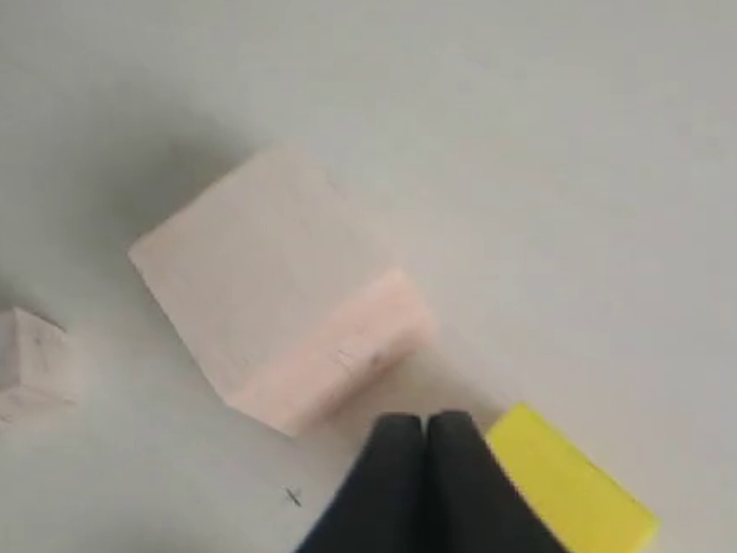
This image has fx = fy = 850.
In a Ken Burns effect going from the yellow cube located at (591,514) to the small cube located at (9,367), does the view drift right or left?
left
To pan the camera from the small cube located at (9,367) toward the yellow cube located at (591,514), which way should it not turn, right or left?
left
